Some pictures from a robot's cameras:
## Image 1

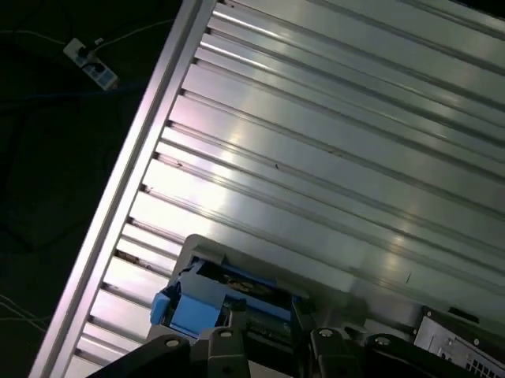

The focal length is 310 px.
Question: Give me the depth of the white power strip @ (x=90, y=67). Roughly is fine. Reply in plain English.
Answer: The white power strip @ (x=90, y=67) has a depth from the camera of 118cm.

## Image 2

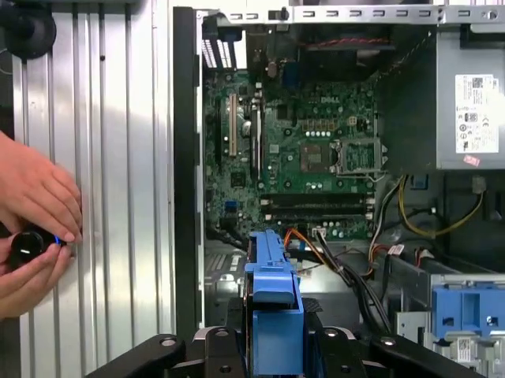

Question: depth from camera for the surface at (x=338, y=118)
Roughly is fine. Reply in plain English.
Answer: The range from the camera to the surface at (x=338, y=118) is 45cm.

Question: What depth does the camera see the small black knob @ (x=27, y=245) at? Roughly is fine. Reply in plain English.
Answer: The small black knob @ (x=27, y=245) appears at a camera distance of 42cm.

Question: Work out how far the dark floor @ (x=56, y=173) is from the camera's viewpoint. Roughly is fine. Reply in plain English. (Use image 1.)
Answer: The dark floor @ (x=56, y=173) has a depth from the camera of 117cm.

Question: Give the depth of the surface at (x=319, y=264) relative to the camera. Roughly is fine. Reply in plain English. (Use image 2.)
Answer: The camera is separated from the surface at (x=319, y=264) by 41cm.

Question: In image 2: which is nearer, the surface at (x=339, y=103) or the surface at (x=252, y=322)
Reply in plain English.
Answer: Between the surface at (x=339, y=103) and the surface at (x=252, y=322), the lens is nearest to the surface at (x=252, y=322).

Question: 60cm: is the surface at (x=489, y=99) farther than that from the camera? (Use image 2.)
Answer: No.

